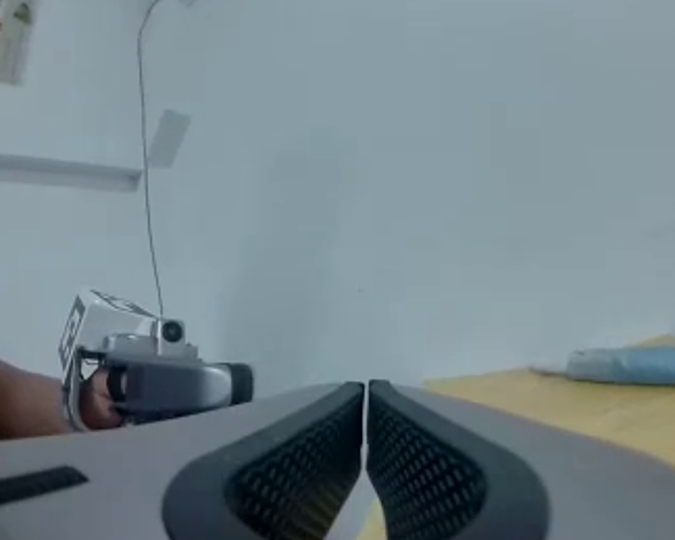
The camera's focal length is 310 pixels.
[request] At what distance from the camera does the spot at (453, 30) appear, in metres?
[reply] 0.586 metres
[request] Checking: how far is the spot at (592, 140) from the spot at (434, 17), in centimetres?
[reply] 47.6 centimetres
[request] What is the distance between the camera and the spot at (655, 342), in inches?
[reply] 19.4 inches
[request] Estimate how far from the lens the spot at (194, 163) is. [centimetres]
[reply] 95.0 centimetres
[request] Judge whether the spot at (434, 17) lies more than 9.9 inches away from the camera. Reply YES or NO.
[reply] YES
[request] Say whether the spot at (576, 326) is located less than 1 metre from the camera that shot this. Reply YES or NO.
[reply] YES
